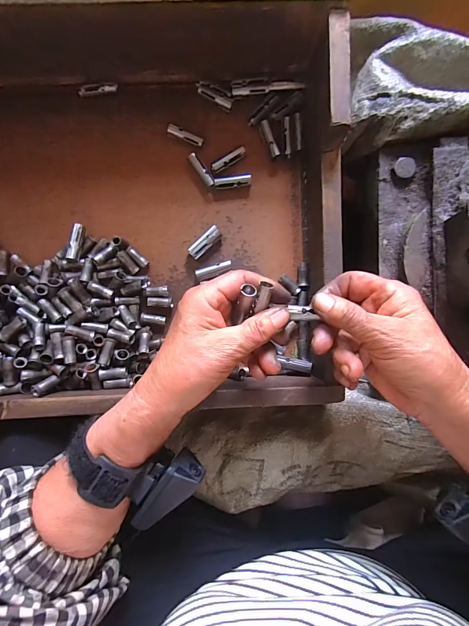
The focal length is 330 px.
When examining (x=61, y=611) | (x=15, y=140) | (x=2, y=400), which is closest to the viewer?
(x=61, y=611)

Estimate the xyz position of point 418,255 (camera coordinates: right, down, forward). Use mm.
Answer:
(165, -52, 295)

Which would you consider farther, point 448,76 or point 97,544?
point 448,76

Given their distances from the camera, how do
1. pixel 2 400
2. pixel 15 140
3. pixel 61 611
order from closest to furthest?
1. pixel 61 611
2. pixel 2 400
3. pixel 15 140

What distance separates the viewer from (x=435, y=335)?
0.221m

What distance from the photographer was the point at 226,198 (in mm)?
338

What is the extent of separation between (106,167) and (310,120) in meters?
0.211

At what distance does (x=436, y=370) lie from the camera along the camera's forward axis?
0.213 meters

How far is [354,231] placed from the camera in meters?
0.373

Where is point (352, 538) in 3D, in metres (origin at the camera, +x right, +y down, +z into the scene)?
(0.153, 0.293, 0.426)

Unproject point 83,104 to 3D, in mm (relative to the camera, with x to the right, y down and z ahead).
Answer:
(-151, -209, 329)

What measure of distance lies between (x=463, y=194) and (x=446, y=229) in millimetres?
33

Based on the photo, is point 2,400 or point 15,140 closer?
point 2,400

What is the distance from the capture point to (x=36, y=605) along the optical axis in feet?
0.737

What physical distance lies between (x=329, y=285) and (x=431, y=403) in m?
0.110

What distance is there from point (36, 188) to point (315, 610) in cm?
45.7

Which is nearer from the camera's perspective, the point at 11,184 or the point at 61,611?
the point at 61,611

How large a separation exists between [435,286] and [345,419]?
149 millimetres

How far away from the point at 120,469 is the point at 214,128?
0.319 meters

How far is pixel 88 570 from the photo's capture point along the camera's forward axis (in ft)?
0.845

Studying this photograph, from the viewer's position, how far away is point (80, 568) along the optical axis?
0.249 m

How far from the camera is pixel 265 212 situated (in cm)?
34.1

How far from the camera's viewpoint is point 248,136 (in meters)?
0.331
